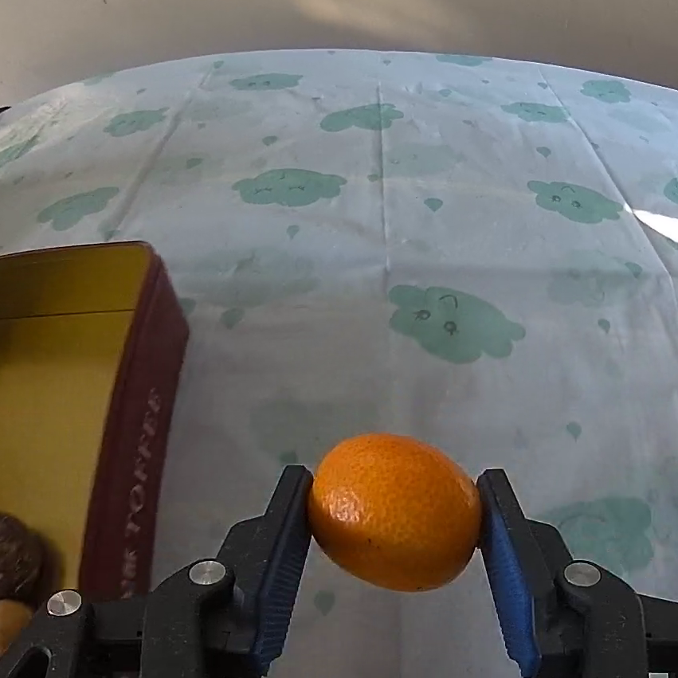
(1) will need to grip the tangerine located at (397, 557), how wide is it
Report lengths in millimeters. No need to be exact. Number only.
Solution: 38
